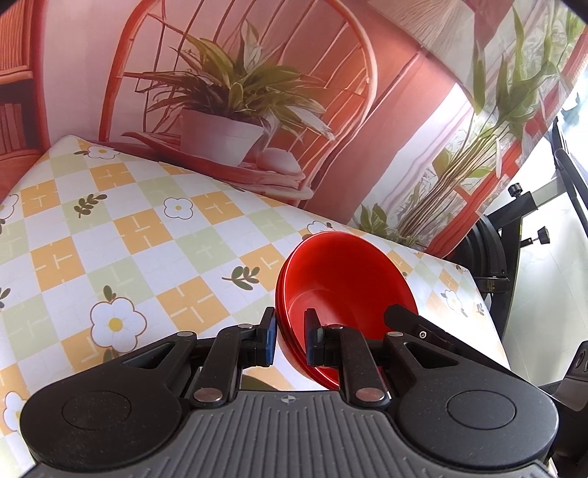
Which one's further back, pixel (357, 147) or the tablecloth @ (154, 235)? pixel (357, 147)
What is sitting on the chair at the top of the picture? It is a leafy green plant in a pale pot.
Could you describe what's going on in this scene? A black robotic gripper is positioned around a shiny red container over a table covered with a checked, flowery cloth. Behind the table there is a reddish chair with a potted plant on it, next to a pinkish wall. More tall greenery and some black equipment appear on the right.
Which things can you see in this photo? I can see a red cup-like container, a black gripper, a patterned tablecloth, a chair, potted greenery and part of a shelf.
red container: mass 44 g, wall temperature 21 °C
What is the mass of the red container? The red container has a mass of 44 g.
